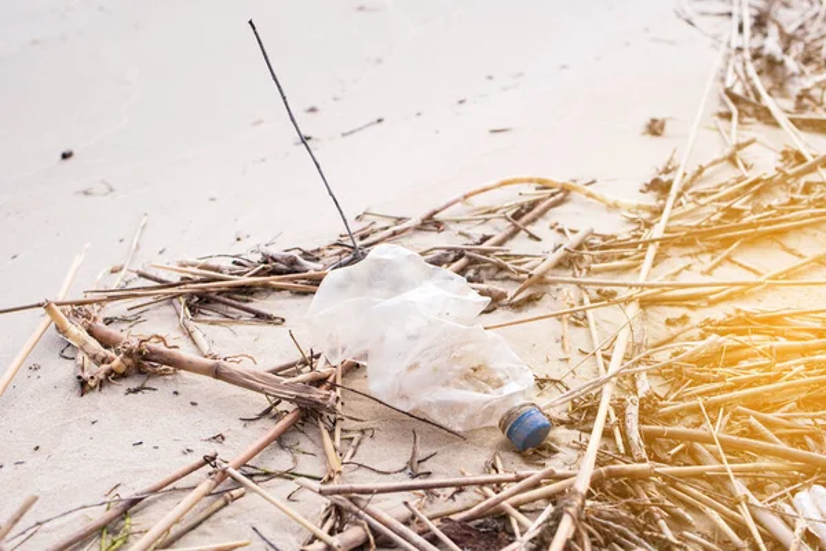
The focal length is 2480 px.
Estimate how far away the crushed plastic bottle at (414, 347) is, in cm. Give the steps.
Edge pixels: (311, 301), (550, 425)
Real span ≈ 16.1 cm
Span in pixels = sqrt((550 - 311)^2 + (425 - 301)^2) = 269 px
Distance from the camera = focal length * real span / span in pixels = 2480 * 16.1 / 269 = 148.4 cm
